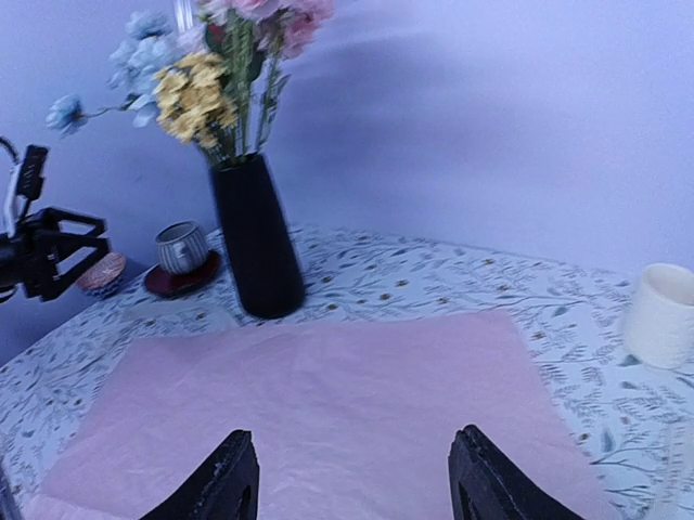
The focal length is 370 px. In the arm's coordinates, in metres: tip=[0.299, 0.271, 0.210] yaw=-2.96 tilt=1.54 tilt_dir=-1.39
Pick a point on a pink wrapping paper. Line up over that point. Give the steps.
Pink wrapping paper: pixel (352, 408)
Going straight down, the gripper lands: below the picture
Error right in the picture ≈ -0.025 m
Error up in the picture ≈ 0.178 m
Picture right, in the arm's axes = (cos(yaw), sin(yaw)) = (cos(-2.96), sin(-2.96)) = (-0.984, -0.181)
Picture up, in the arm's axes = (-sin(yaw), cos(yaw)) = (0.181, -0.984)
Move = error right * picture right + error up * picture up = -0.025 * (-0.984, -0.181) + 0.178 * (0.181, -0.984) = (0.057, -0.171) m
New position = tip + move = (0.299, 0.271) + (0.057, -0.171) = (0.356, 0.100) m
Distance to move = sqrt(0.057^2 + (-0.171)^2) = 0.180 m
Lined up already (within 0.02 m)? 0.180 >= 0.02, so no
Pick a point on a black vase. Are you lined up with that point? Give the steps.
Black vase: pixel (266, 271)
Going straight down, the gripper lands: below the picture
Error right in the picture ≈ -0.123 m
Error up in the picture ≈ 0.345 m
Picture right, in the arm's axes = (cos(yaw), sin(yaw)) = (cos(-2.96), sin(-2.96)) = (-0.984, -0.181)
Picture up, in the arm's axes = (-sin(yaw), cos(yaw)) = (0.181, -0.984)
Move = error right * picture right + error up * picture up = -0.123 * (-0.984, -0.181) + 0.345 * (0.181, -0.984) = (0.183, -0.317) m
New position = tip + move = (0.299, 0.271) + (0.183, -0.317) = (0.482, -0.046) m
Distance to move = sqrt(0.183^2 + (-0.317)^2) = 0.366 m
Lined up (within 0.02 m)? 0.366 >= 0.02, so no
